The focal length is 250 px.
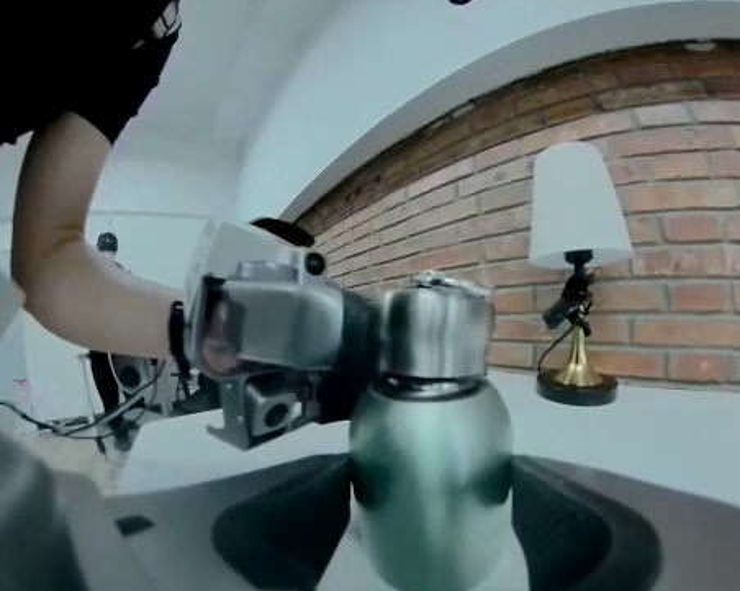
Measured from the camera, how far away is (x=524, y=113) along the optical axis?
1.492 feet

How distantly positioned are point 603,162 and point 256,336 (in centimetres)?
46.4

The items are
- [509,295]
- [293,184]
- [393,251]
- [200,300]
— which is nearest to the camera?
[200,300]

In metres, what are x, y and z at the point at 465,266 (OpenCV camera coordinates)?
(0.231, -0.077, 0.575)

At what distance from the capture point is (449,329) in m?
0.074

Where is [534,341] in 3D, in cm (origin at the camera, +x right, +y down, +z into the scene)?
(33.3, 8.7, 42.3)

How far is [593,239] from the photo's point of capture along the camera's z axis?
0.233m

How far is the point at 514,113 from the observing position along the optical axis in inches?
18.68

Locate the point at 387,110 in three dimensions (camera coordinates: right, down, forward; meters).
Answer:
(0.026, -0.528, 0.640)

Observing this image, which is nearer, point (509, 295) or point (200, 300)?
point (200, 300)

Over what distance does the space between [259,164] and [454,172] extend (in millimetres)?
1670

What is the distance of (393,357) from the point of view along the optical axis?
3.02 inches

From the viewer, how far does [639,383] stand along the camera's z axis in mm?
249

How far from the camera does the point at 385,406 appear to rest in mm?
75

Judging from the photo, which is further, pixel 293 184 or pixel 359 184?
pixel 293 184

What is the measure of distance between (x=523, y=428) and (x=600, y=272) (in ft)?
1.098

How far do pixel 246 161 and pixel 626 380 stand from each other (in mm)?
2622

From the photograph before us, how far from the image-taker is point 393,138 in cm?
73.2

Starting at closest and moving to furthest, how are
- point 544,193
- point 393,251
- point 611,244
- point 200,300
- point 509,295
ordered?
point 200,300 < point 611,244 < point 544,193 < point 509,295 < point 393,251

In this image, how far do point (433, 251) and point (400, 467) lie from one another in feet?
2.110

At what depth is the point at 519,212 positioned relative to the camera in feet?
1.534

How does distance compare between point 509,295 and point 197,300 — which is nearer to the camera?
point 197,300

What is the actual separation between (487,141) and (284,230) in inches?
23.86
